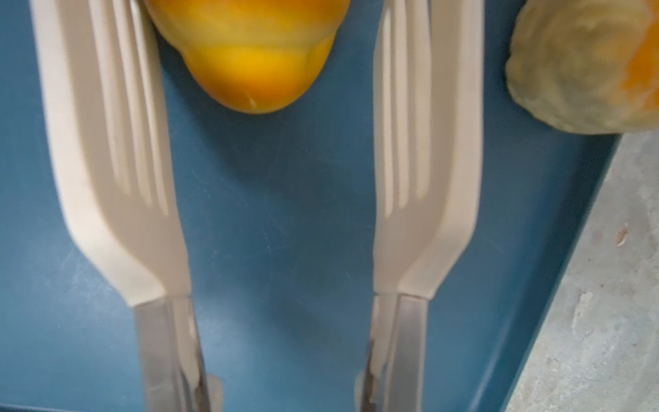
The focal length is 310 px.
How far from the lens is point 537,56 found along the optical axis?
0.13m

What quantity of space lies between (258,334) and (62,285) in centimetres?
8.0

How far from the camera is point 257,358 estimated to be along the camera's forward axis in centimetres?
13.2

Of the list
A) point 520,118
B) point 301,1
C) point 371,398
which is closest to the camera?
point 371,398

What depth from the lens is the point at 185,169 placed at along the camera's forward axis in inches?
4.42

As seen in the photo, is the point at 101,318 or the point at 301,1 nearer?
the point at 301,1

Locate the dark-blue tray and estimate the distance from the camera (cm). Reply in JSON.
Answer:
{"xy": [1, 279], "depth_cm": 9.8}

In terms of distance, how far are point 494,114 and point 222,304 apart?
0.14 meters

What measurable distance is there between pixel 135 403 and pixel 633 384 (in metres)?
0.29

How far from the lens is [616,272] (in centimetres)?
19.6

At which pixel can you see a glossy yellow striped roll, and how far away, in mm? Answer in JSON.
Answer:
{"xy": [246, 24], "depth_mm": 78}

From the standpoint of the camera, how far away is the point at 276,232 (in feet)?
0.41

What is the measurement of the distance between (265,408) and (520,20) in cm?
18.7

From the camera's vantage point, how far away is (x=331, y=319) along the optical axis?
14.0 cm

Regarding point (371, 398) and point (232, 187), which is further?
point (232, 187)

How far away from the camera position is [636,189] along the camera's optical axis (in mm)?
190

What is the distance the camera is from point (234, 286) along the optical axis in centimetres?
12.4

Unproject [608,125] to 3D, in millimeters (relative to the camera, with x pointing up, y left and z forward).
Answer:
(26, -98, 132)

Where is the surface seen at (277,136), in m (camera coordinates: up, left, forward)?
(0.024, 0.021, 0.121)
